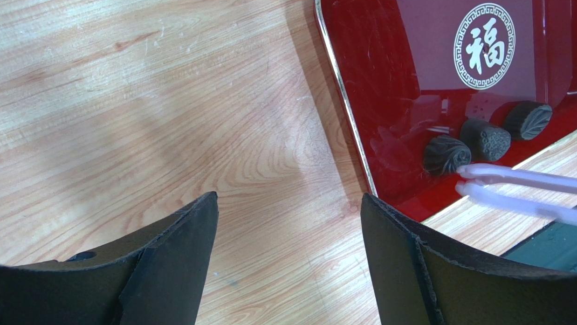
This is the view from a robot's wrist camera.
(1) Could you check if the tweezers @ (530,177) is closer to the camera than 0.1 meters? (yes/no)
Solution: no
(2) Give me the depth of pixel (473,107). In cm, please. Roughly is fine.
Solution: 21 centimeters
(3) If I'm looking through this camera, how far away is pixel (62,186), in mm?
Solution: 144 millimeters
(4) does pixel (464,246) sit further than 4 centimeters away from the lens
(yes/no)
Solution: yes
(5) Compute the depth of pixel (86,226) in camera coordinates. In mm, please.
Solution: 151 millimeters
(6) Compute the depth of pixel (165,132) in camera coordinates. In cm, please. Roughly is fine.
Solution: 15 centimeters
